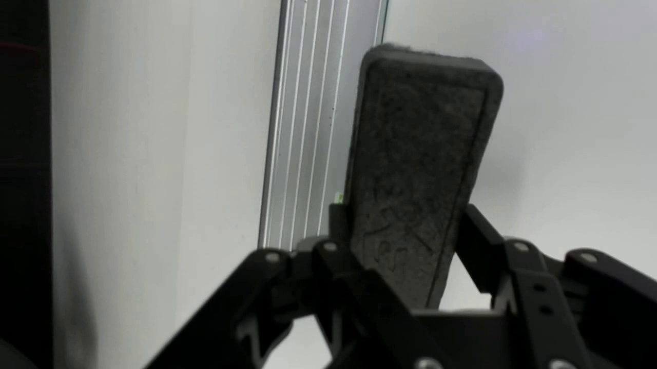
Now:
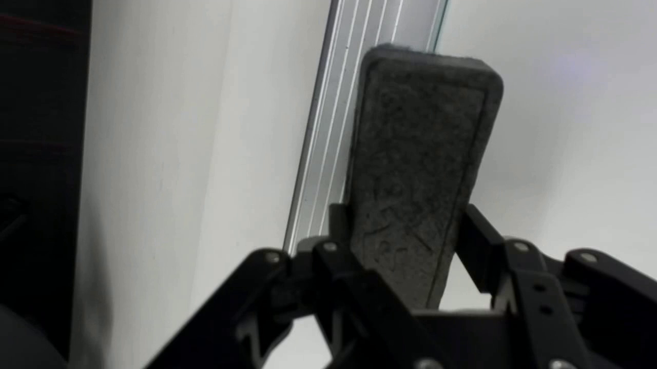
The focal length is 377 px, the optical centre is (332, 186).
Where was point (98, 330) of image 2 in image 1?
[83, 351]
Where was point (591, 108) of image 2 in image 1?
[533, 37]
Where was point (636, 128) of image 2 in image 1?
[574, 48]
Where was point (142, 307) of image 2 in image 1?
[127, 316]
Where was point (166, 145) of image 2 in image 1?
[137, 145]
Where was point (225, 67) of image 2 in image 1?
[190, 56]
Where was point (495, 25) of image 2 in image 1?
out of view
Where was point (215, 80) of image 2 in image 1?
[181, 70]
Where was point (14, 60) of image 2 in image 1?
out of view
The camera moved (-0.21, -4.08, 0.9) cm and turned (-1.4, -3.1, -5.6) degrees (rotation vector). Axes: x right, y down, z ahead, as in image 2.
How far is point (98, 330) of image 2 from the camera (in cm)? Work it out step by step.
In image 1: (83, 351)
Lens distortion: small
With the camera's turn undone = (83, 351) rotated by (1.4, 3.1, 5.6) degrees = (100, 312)
Disparity in y = 312 - 330 = -18 px
Pixels from centre = 312 - 186 = 126 px
Depth = (focal length * move down - pixels from centre * move ahead) / disparity = (377 * (-4.08) - 126 * 0.9) / (-18) = (-1538.16 - 113.4) / (-18) = -1651.56 / (-18) = 91.8 cm
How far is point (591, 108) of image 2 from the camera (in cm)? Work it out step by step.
In image 1: (533, 37)
Lens distortion: small
With the camera's turn undone = (533, 37) rotated by (1.4, 3.1, 5.6) degrees = (577, 44)
Disparity in y = 44 - 108 = -64 px
Pixels from centre = 44 - 186 = -142 px
Depth = (focal length * move down - pixels from centre * move ahead) / disparity = (377 * (-4.08) - (-142) * 0.9) / (-64) = (-1538.16 - (-127.8)) / (-64) = -1410.36 / (-64) = 22.0 cm
